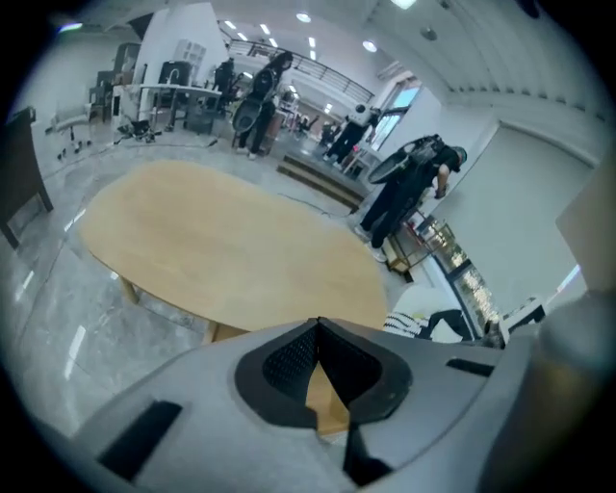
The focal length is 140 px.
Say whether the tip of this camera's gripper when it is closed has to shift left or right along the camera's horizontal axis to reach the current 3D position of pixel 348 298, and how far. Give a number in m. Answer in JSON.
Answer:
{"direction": "right", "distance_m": 0.088}

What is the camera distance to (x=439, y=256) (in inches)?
62.72

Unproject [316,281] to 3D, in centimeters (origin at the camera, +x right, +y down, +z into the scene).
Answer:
(0.7, 8.9, 36.5)

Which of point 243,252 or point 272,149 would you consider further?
point 272,149

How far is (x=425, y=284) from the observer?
1.37m

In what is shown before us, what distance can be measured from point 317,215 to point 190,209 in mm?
447

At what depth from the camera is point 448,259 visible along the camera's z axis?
4.826 feet

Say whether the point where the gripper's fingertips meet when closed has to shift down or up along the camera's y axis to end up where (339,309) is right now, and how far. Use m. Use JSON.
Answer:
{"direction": "down", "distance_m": 0.101}

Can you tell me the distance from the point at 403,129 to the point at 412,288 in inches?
140.16

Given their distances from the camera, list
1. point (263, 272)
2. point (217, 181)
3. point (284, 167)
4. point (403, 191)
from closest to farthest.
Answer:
1. point (263, 272)
2. point (217, 181)
3. point (403, 191)
4. point (284, 167)

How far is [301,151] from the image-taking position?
248.4 centimetres

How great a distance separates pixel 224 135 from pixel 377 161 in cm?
295.8

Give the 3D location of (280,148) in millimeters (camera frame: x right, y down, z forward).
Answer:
(-587, -1751, 2289)

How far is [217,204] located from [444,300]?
1631 millimetres

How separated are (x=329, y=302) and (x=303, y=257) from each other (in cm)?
13.9

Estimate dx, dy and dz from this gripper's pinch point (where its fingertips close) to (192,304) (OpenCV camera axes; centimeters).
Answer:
(-21.1, 4.4, 8.6)

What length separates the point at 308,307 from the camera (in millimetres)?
305

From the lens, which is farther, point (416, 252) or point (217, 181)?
point (416, 252)

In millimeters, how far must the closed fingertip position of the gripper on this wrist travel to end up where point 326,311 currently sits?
232

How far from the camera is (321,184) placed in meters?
2.19

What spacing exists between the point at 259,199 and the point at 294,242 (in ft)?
0.68

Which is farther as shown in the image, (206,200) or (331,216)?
(331,216)

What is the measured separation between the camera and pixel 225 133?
2002 mm

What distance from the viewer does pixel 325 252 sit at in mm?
463

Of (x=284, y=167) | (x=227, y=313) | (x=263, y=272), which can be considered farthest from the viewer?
(x=284, y=167)

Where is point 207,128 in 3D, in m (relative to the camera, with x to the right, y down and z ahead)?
(-1.914, -2.139, 1.855)

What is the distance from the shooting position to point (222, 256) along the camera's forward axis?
0.929 feet
